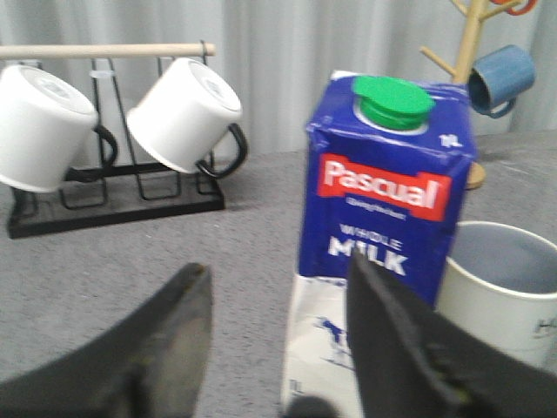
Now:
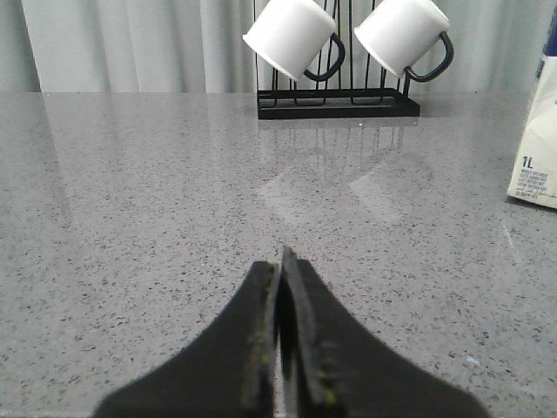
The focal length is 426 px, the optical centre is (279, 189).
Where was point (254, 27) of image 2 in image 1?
out of view
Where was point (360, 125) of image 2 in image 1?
[150, 238]
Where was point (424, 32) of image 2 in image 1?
[209, 130]
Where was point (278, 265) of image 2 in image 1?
out of view
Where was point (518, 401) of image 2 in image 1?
out of view
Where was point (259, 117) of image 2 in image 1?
[11, 237]
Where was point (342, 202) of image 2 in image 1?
out of view
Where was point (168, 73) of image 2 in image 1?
out of view
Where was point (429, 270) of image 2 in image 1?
out of view
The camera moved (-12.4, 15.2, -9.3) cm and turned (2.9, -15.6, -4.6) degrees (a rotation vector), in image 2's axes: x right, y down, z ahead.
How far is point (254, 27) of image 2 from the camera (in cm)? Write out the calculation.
Same point in image 1: out of view, so can't triangulate
Depth ≈ 53.5 cm
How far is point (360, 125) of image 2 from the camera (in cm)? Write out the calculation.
Same point in image 1: (150, 238)
Lens distortion: small
Without the rotation = (150, 238) rotated by (-2.9, 15.6, 4.6) degrees = (265, 252)
Shift in y = 252 - 125 = 127 px
Pixels from centre = 252 - 189 = 63 px
Depth = (focal length · move down - pixels from centre · move ahead) / shift = (426 · 15.2 - 63 · (-9.3)) / 127 = (6475.2 - (-585.9)) / 127 = 7061.1 / 127 = 55.6 cm
